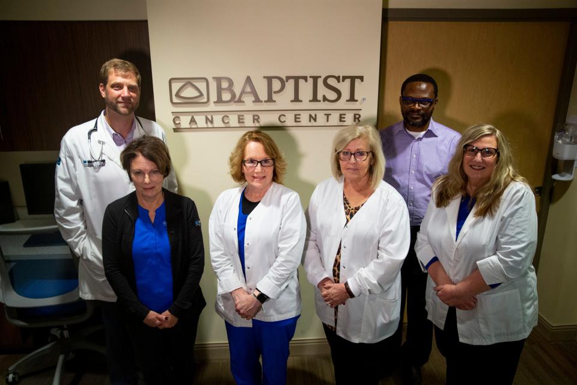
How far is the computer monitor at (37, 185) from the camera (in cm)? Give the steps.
Opposite edges: (37, 162), (37, 214)
Actual size ≈ 35.4 cm
Size in the image = 214 − 162 = 52 px
Focal length ≈ 380 px
Depth = focal length × actual size ÷ size in the image = 380 × 35.4 ÷ 52 = 258.7 cm
